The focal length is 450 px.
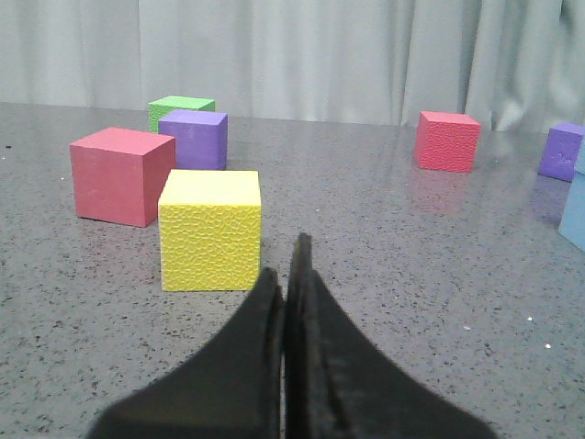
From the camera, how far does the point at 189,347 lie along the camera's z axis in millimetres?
239

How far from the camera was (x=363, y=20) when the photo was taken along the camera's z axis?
27.64 inches

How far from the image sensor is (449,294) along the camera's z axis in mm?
301

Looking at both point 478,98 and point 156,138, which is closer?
point 156,138

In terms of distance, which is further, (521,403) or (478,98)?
(478,98)

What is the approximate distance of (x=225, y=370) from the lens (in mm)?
68

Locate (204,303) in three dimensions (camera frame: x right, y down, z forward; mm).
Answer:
(-53, 50, 274)

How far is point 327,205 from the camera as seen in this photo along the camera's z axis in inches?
16.81

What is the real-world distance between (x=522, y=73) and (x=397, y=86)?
21.1 cm

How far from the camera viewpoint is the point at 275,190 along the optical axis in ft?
1.489

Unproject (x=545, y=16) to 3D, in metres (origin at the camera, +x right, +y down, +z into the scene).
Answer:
(0.405, -0.325, 0.712)

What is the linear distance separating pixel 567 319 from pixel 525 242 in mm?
110

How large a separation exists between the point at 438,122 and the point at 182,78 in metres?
0.427

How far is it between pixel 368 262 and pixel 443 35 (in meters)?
0.531

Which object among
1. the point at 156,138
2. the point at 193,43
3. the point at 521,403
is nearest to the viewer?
the point at 521,403

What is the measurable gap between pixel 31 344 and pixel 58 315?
0.080 feet

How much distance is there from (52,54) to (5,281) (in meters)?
0.574

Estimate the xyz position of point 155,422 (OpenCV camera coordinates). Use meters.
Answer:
(-0.015, 0.023, 0.052)

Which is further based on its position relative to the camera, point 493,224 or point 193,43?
point 193,43

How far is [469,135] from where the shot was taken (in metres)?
0.528

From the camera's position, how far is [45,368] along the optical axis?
220 mm

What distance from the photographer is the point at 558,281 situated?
1.065ft

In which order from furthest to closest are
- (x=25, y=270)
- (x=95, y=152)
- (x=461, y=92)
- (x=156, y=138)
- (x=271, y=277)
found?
(x=461, y=92) → (x=156, y=138) → (x=95, y=152) → (x=25, y=270) → (x=271, y=277)
